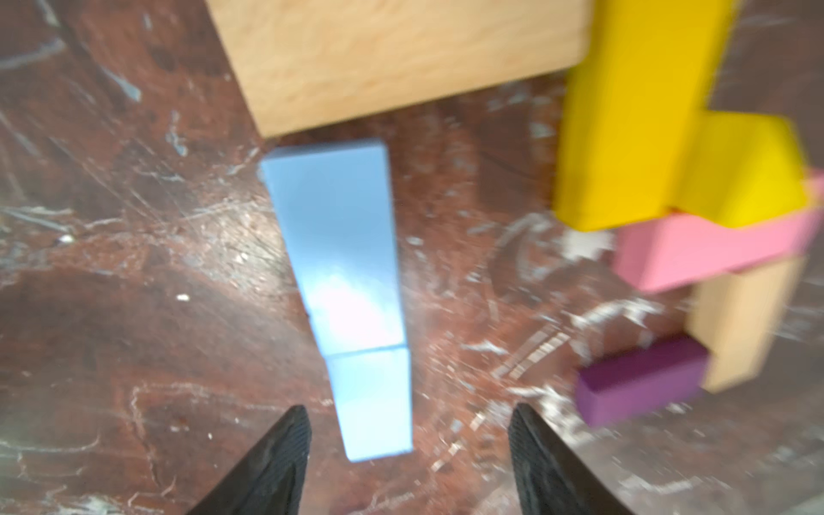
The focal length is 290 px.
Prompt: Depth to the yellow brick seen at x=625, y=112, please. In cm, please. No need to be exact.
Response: 7 cm

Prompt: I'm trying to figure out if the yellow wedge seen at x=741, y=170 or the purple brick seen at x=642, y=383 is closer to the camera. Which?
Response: The yellow wedge

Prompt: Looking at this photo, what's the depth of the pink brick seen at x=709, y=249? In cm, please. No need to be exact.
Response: 10 cm

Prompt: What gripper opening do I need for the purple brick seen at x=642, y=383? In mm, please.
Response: 32 mm

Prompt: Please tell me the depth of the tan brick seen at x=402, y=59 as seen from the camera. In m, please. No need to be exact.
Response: 0.06 m

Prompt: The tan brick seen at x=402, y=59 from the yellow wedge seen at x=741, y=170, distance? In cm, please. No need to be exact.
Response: 9 cm

